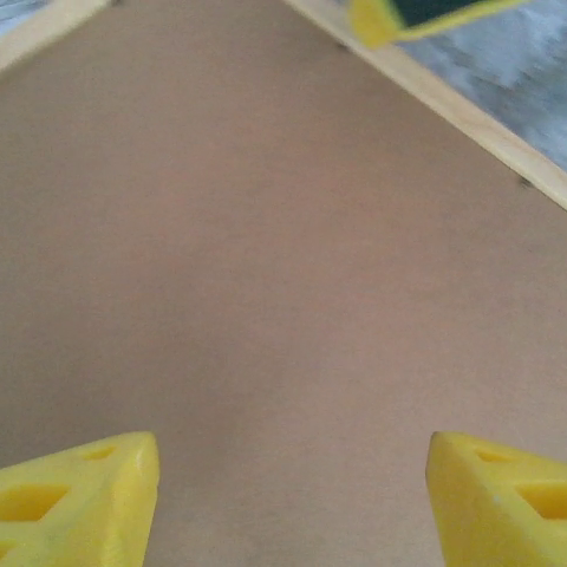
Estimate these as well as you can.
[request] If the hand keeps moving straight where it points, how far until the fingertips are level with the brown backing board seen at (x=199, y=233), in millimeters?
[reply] 129
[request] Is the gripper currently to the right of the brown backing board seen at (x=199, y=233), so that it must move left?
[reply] yes
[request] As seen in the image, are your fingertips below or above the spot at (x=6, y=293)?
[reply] below
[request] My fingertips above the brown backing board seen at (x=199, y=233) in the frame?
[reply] no
